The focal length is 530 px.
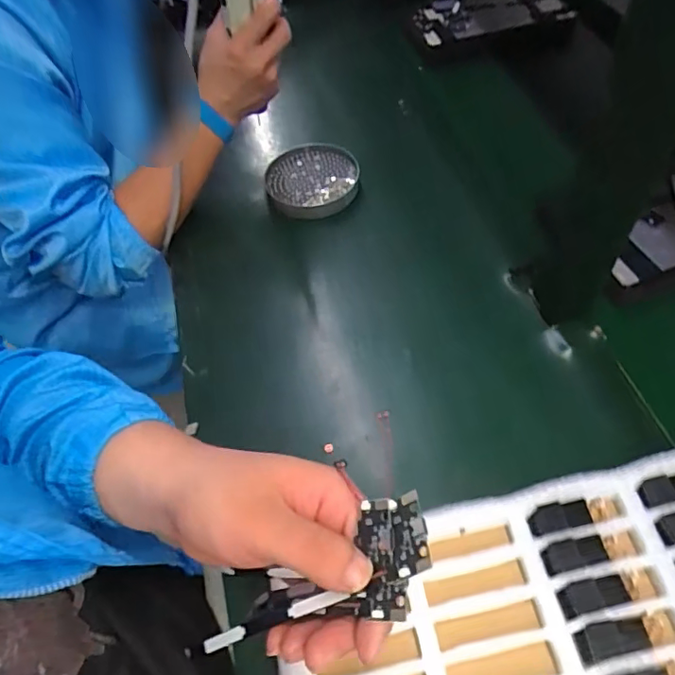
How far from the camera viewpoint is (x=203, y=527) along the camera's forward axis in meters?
0.255

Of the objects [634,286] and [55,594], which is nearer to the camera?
[55,594]

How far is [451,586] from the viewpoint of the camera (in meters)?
0.353

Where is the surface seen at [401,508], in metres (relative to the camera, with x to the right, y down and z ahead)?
(0.029, 0.079, 0.243)

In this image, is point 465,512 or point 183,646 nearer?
point 183,646

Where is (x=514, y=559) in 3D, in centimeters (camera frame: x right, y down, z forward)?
(11.8, 14.7, 35.1)

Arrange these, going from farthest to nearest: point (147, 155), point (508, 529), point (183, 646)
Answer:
1. point (147, 155)
2. point (508, 529)
3. point (183, 646)

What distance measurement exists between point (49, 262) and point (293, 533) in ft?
1.526

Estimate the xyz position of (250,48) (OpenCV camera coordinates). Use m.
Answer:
(-0.091, -0.304, 0.554)

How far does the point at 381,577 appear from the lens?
0.232 m

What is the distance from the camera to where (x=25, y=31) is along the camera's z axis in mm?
471

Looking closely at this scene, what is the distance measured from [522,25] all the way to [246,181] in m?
0.625

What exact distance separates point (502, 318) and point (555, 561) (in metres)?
0.258

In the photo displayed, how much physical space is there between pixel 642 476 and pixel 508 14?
0.818m

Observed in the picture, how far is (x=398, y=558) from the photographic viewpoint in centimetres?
23.1

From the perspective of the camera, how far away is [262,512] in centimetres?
24.1

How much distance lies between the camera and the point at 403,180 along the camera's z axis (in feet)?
3.915

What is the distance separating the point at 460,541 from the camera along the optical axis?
36.4 cm

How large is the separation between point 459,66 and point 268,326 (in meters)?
0.671

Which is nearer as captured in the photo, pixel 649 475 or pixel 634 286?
pixel 649 475

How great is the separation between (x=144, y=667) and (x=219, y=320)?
46.1 centimetres

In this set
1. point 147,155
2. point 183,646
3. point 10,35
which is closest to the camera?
point 183,646

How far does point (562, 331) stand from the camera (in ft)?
1.684
